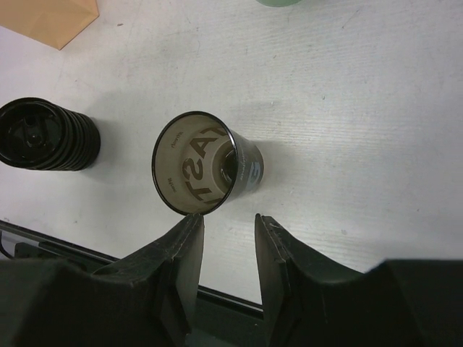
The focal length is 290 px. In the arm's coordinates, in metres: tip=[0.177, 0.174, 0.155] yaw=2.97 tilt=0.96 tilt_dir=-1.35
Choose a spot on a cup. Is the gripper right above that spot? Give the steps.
Cup: pixel (205, 165)
Going straight down, the gripper lands at: (301, 190)
Gap right in the picture ≈ -0.099 m
Gap up in the picture ≈ 0.025 m
Picture right, in the arm's axes = (cos(yaw), sin(yaw)) = (cos(2.97), sin(2.97)) = (-0.985, 0.171)
Picture up, in the arm's axes = (-sin(yaw), cos(yaw)) = (-0.171, -0.985)
Move = gap right × picture right + gap up × picture up = -0.099 × (-0.985, 0.171) + 0.025 × (-0.171, -0.985) = (0.093, -0.042) m
Target = tip + move = (0.177, 0.174) + (0.093, -0.042) = (0.270, 0.132) m
Length of the move = √(0.093² + (-0.042)²) = 0.102 m
Lined up (within 0.02 m)? 0.102 ≥ 0.02, so no
